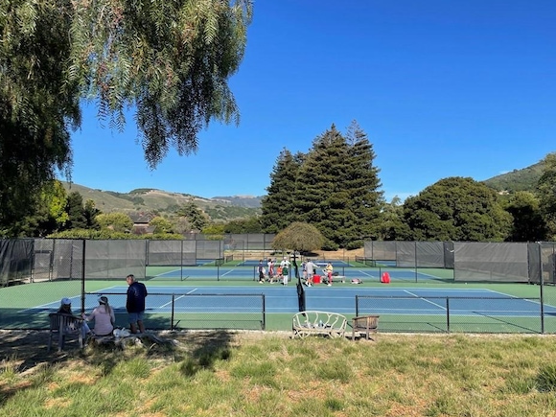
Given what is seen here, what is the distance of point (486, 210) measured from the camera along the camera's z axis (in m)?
55.5

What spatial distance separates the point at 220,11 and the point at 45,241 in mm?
24428

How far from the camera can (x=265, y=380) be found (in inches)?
261

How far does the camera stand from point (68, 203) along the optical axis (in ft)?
228

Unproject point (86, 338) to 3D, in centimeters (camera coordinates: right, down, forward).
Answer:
(-420, 286, 954)

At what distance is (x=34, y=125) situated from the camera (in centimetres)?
596

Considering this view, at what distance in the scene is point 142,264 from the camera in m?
27.0

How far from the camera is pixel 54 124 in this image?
6.30 metres

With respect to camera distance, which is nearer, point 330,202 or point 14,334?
point 14,334

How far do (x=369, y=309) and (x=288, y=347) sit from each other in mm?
8308

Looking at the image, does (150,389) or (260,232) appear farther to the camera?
(260,232)

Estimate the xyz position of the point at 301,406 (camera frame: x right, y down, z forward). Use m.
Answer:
(0.30, 2.54, 5.50)

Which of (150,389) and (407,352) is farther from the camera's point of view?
(407,352)

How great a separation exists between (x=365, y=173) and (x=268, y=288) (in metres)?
46.9

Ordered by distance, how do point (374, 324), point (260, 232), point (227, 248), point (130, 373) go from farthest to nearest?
point (260, 232)
point (227, 248)
point (374, 324)
point (130, 373)

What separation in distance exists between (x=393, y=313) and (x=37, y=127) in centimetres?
1285

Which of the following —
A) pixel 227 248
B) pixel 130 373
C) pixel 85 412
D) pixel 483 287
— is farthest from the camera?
pixel 227 248

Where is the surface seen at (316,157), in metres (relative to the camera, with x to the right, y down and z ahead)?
(6.20, -8.07, 68.00)

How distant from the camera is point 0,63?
5.25m

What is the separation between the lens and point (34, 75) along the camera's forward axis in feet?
18.4

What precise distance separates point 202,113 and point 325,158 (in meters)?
61.9

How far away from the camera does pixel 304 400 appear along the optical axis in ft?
19.1

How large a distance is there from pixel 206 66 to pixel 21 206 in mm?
3981
